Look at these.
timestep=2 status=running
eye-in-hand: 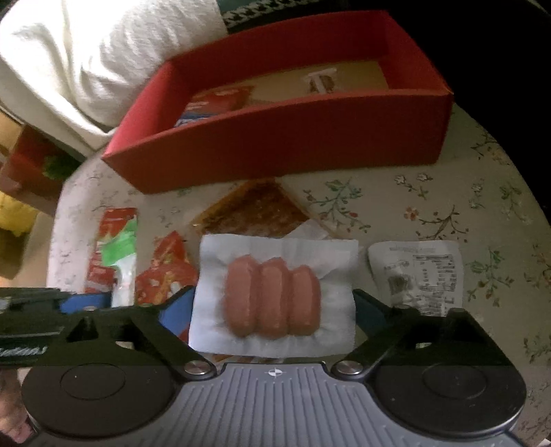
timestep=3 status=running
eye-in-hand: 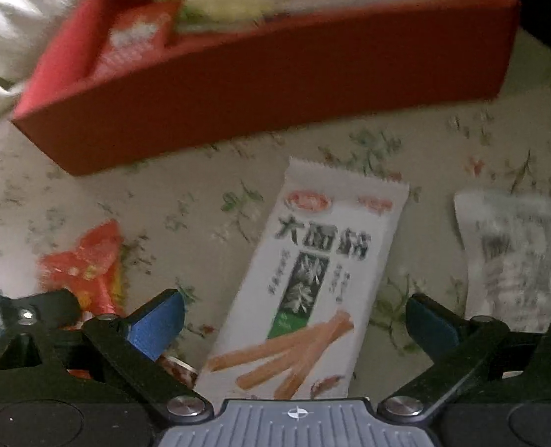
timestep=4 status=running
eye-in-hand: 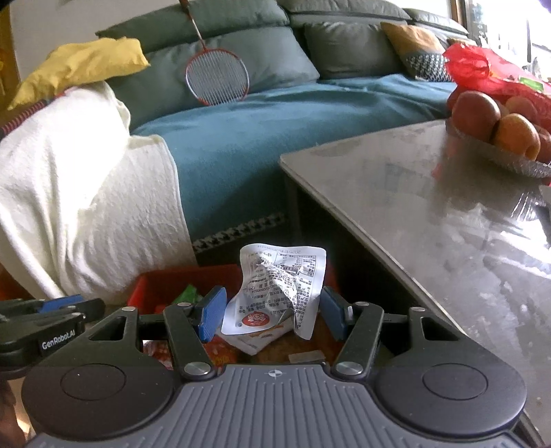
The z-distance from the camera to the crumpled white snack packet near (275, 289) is 14.0 centimeters.
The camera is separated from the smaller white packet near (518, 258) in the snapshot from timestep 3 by 16.4 centimeters.
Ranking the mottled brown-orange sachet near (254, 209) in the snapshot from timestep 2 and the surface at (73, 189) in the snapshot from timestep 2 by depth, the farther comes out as the surface at (73, 189) in the snapshot from timestep 2.
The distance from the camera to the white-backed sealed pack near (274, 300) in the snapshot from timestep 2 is 12.5 centimeters.
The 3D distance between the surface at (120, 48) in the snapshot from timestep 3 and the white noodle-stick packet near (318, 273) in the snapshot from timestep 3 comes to 22.1 centimeters.
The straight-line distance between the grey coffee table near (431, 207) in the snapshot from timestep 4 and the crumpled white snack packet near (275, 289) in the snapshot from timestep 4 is 19.3 centimeters.
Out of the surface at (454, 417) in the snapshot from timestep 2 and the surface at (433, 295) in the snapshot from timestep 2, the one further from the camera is the surface at (433, 295) in the snapshot from timestep 2.
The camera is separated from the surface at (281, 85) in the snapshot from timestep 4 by 81.4 centimeters.
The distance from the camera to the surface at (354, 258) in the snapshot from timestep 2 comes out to 13.6 centimeters.
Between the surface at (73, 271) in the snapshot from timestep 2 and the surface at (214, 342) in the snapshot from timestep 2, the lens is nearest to the surface at (214, 342) in the snapshot from timestep 2.
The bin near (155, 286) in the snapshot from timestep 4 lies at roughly 39.4 centimeters from the camera.
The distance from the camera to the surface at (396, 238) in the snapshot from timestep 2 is 18.0 centimeters.
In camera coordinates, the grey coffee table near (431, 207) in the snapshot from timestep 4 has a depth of 23.1 centimeters.
